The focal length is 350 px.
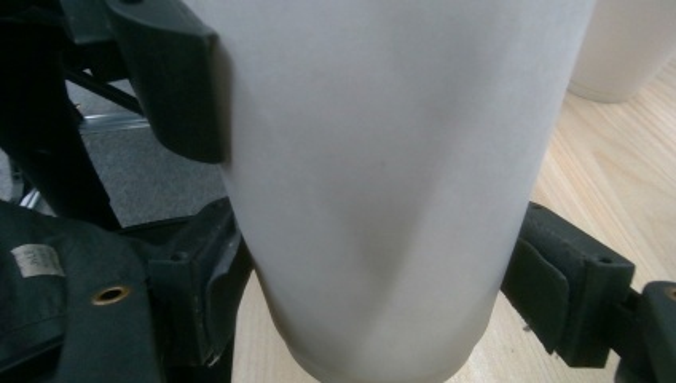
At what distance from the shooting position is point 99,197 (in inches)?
15.70

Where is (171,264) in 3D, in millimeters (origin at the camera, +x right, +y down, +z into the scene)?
(-31, 13, 65)

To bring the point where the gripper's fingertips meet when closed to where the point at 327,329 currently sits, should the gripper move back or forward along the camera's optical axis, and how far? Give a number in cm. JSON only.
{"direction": "back", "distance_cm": 3.8}

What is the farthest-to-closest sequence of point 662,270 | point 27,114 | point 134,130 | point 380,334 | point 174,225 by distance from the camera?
point 134,130
point 174,225
point 27,114
point 662,270
point 380,334

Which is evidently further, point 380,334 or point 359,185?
point 380,334

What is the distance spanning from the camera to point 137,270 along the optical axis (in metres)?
0.293

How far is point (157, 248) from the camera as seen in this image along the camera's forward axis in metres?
0.326

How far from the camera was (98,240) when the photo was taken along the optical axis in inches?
12.23

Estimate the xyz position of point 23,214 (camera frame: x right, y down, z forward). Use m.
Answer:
(-0.271, 0.019, 0.297)

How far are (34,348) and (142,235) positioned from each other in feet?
0.633

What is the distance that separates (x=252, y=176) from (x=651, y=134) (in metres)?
0.305

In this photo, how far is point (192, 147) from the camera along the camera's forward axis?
6.5 cm

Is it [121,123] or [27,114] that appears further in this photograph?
[121,123]

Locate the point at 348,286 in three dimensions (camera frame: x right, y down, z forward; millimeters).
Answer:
(2, 18, 65)

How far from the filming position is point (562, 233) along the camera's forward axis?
0.075 meters

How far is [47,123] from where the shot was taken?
30.8 centimetres

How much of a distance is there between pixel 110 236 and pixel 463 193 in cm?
35.2

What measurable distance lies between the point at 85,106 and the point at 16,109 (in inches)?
47.87

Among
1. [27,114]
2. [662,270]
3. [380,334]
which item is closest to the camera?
[380,334]

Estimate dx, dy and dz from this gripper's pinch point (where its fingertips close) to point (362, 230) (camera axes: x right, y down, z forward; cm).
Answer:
(-0.5, -0.2, -5.5)

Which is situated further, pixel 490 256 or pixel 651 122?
pixel 651 122

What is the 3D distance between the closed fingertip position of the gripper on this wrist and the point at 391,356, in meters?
0.046

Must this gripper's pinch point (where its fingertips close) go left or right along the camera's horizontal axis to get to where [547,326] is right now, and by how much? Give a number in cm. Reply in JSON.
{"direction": "right", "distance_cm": 3.8}

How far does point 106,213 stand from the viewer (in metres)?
0.416

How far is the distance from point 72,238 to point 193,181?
0.757 meters

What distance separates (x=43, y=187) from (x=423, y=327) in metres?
0.425

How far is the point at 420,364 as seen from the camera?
0.080 m
